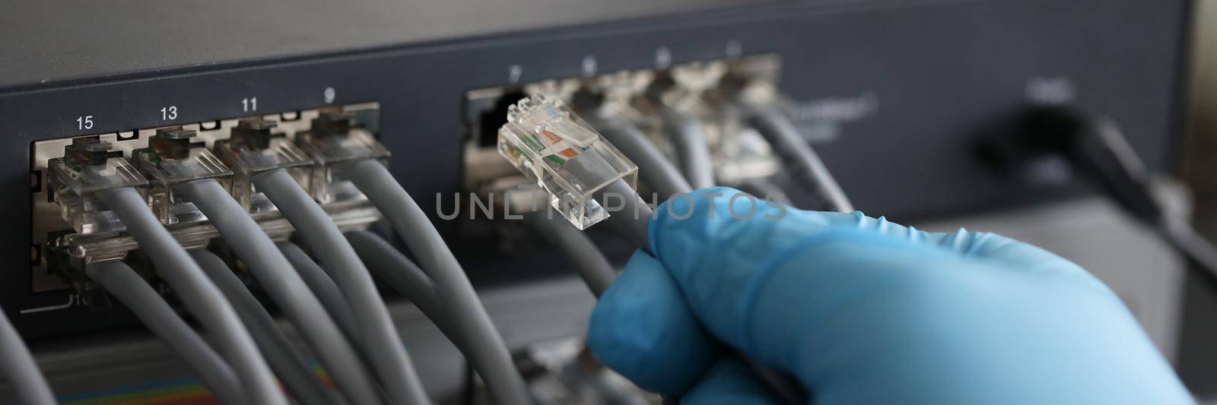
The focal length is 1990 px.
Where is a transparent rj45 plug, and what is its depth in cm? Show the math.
Position in the image: (563, 157)
Opposite edges: (509, 107), (608, 212)
Size in the image = √((608 − 509)² + (212 − 107)²) = 144 px
True size ≈ 2.0 cm
Depth = focal length × true size / size in the image = 1990 × 2.0 / 144 = 27.6 cm
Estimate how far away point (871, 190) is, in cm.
34.8
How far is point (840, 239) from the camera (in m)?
0.255
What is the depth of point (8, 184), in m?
0.272
